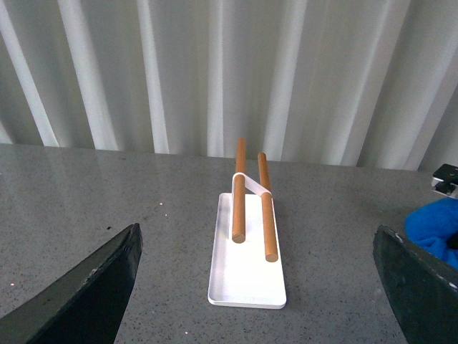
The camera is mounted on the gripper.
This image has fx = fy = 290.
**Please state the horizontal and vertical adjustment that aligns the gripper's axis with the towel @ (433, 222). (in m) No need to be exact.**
Right by 0.30 m, down by 0.21 m.

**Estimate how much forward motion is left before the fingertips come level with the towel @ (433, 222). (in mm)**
259 mm.

